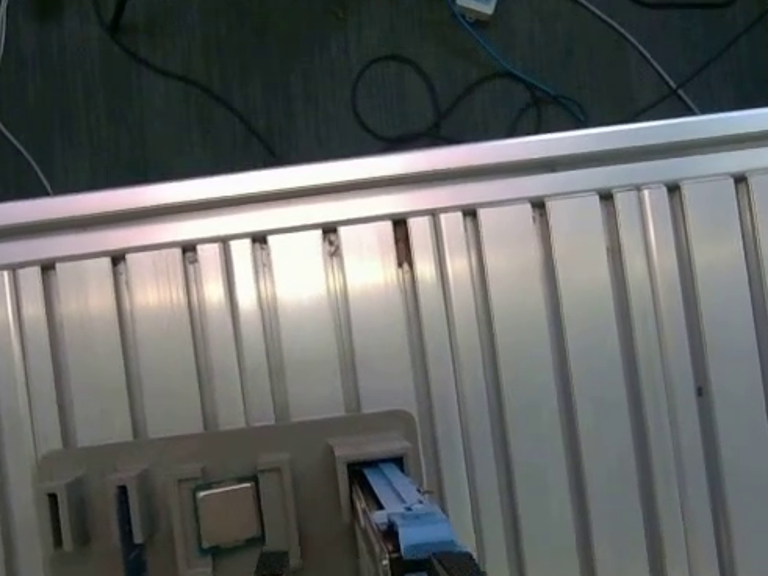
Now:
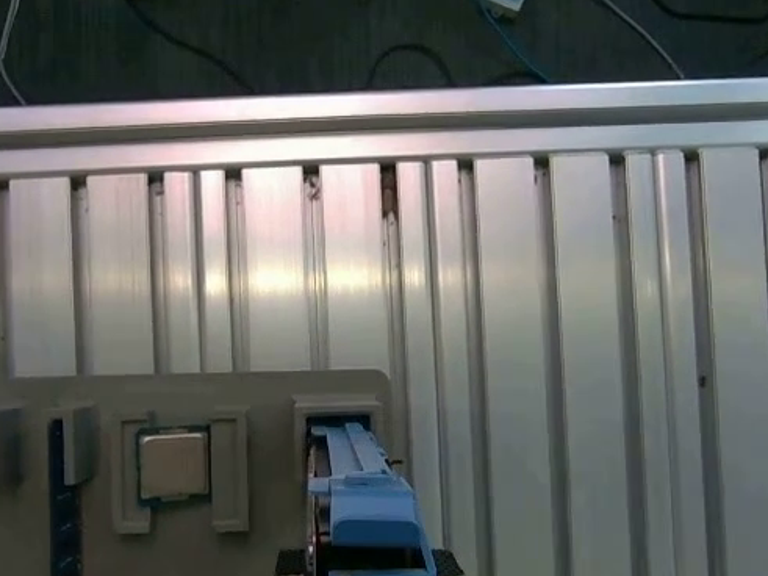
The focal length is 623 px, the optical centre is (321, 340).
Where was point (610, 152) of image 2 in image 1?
[600, 191]
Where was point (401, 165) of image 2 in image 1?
[411, 219]
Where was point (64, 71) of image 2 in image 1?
[54, 109]
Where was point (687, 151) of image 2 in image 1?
[669, 184]
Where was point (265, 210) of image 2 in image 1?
[291, 271]
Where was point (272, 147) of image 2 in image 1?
[293, 213]
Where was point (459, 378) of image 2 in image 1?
[479, 408]
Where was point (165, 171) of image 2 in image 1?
[197, 243]
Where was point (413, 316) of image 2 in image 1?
[434, 354]
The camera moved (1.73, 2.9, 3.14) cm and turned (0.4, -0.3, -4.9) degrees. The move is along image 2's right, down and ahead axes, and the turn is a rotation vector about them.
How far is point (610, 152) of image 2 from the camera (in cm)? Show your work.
Match in image 1: (600, 191)
Lens distortion: small
Without the rotation = (600, 191) rotated by (-0.4, 0.3, 4.9) degrees = (615, 220)
Shift in y = 220 - 152 = 68 px
Pixels from centre = 220 - 340 = -120 px
Depth = (focal length · move down - pixels from centre · move ahead) / shift = (623 · 2.9 - (-120) · 3.14) / 68 = (1806.7 - (-376.8)) / 68 = 2183.5 / 68 = 32.1 cm
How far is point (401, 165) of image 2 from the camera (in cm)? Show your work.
Match in image 1: (411, 219)
Lens distortion: small
Without the rotation = (411, 219) rotated by (-0.4, 0.3, 4.9) degrees = (424, 232)
Shift in y = 232 - 165 = 67 px
Pixels from centre = 232 - 340 = -108 px
Depth = (focal length · move down - pixels from centre · move ahead) / shift = (623 · 2.9 - (-108) · 3.14) / 67 = (1806.7 - (-339.12)) / 67 = 2145.82 / 67 = 32.0 cm
